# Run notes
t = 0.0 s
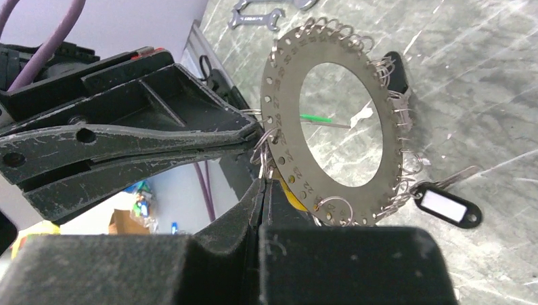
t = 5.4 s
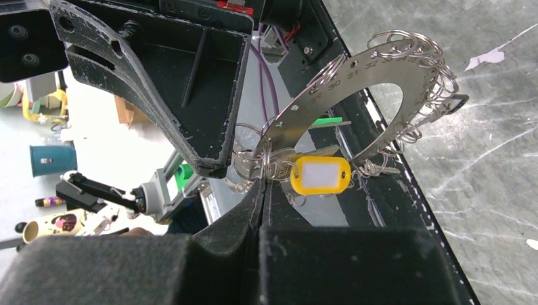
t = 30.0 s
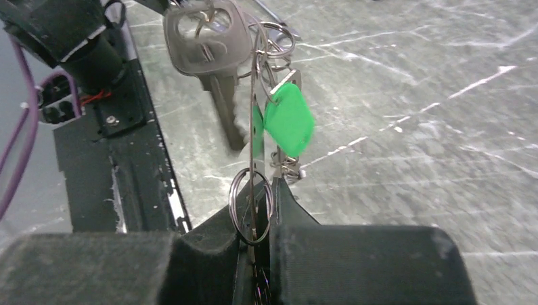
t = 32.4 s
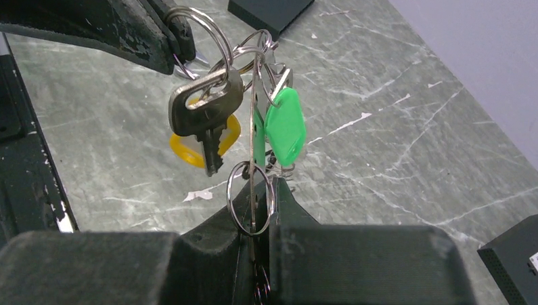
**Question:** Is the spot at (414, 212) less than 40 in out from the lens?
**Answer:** Yes.

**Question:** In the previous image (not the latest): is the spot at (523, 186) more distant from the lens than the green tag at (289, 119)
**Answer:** Yes.

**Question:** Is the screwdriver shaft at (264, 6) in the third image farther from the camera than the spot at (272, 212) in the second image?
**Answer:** Yes.

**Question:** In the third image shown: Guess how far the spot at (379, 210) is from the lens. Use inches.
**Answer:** Approx. 11.7 in.

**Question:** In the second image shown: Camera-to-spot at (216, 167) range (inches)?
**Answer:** Approx. 4.8 in.

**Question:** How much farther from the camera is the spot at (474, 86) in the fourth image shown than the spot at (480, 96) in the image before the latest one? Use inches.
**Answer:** 9.8 in.

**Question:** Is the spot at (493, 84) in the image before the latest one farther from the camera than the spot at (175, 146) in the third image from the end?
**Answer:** Yes.

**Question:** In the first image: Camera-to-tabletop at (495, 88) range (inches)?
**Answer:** Approx. 8.3 in.

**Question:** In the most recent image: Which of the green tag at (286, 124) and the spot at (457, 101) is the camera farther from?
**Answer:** The spot at (457, 101).

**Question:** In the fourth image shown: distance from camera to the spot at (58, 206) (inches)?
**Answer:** Approx. 12.0 in.

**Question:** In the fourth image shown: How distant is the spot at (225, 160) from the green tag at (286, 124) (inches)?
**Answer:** Approx. 10.3 in.

